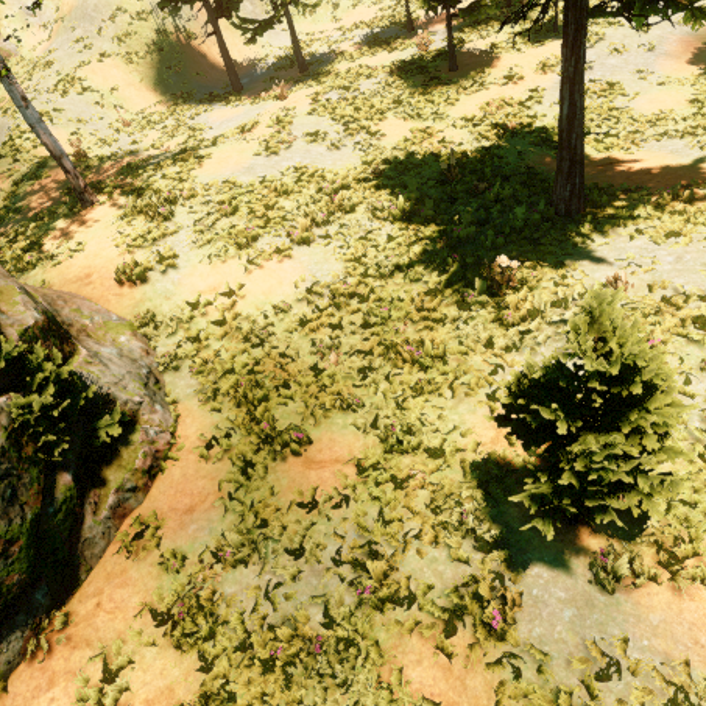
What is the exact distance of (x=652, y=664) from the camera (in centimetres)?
546

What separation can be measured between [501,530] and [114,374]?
6.96 meters

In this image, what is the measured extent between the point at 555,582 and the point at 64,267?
1202 centimetres

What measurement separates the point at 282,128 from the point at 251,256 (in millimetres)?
6492

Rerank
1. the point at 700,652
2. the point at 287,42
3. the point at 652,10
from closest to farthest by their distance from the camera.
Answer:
1. the point at 700,652
2. the point at 652,10
3. the point at 287,42

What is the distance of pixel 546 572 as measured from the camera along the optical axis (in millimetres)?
6383

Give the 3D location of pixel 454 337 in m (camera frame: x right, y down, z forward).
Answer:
(1.92, -0.29, 9.73)

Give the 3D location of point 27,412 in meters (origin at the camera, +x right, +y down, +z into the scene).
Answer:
(-4.61, 0.84, 6.80)

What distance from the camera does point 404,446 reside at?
7.95 m

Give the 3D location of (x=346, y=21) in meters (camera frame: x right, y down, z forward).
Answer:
(-0.44, -18.28, 27.99)

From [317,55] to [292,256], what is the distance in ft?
60.4

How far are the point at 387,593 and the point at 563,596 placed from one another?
2.14m

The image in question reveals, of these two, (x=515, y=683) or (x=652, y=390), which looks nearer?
(x=652, y=390)

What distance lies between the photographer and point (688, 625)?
567 centimetres

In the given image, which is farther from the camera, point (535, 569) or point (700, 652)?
point (535, 569)

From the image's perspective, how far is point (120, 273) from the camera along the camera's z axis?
11064 mm

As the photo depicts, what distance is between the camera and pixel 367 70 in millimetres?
20303

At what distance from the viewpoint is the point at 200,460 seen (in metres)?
8.78

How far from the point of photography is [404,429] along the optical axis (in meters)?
8.25

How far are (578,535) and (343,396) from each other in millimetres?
4284

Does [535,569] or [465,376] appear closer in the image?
[535,569]

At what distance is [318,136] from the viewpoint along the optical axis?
15.5 meters

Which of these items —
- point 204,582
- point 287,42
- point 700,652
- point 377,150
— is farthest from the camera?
point 287,42
